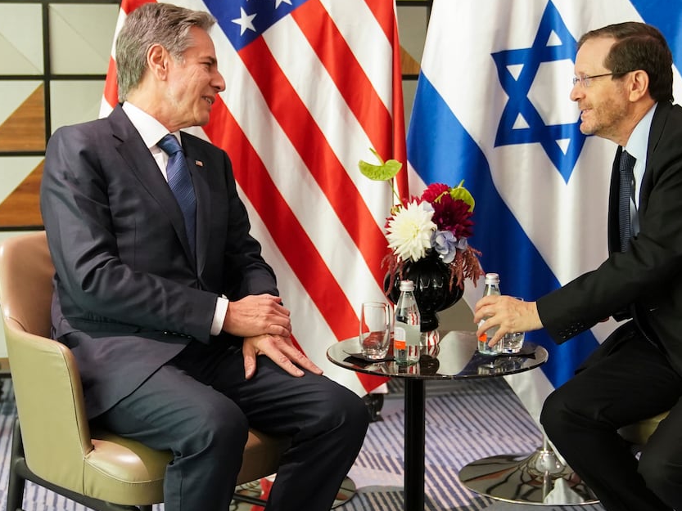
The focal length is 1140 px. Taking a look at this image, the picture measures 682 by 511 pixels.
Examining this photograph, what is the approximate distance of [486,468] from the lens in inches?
160

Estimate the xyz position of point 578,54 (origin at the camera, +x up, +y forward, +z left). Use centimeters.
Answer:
(54, 306, -64)

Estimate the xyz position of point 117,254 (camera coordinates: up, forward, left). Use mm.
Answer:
(1, 2811, 541)

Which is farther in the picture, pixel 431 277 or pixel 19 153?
pixel 19 153

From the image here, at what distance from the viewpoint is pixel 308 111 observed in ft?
12.9

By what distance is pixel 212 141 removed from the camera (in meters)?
3.88

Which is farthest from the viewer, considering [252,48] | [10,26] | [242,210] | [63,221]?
[10,26]

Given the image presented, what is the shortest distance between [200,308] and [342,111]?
1396 mm

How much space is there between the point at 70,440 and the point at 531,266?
182 cm

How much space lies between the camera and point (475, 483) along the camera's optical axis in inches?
154

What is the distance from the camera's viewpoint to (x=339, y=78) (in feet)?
12.9

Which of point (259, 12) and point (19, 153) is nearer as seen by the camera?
point (259, 12)

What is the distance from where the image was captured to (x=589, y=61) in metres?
3.04

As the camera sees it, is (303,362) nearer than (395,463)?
Yes

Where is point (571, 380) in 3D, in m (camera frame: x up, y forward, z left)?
(-0.33, 3.00, -0.61)

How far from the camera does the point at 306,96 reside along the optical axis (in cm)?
393

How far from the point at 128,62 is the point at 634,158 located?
4.43 ft

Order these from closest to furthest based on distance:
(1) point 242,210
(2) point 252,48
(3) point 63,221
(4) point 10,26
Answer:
1. (3) point 63,221
2. (1) point 242,210
3. (2) point 252,48
4. (4) point 10,26

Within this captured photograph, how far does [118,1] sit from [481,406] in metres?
2.30

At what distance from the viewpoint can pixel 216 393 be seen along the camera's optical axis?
262cm

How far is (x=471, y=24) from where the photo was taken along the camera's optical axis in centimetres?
381

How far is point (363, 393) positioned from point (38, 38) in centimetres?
204

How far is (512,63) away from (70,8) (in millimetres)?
2004
